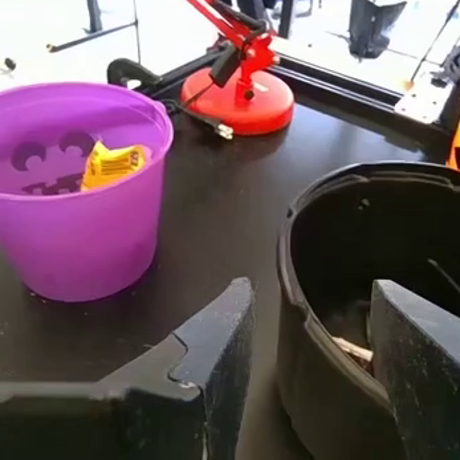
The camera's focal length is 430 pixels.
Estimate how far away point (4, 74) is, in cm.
226.5
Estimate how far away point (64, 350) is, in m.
0.30
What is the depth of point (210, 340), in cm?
7.3
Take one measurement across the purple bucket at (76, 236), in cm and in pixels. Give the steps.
True size ~ 15.6 cm
Opposite edges: (30, 287), (61, 84)
Apparent size = sqrt((61 - 30)**2 + (287 - 84)**2) = 205 px
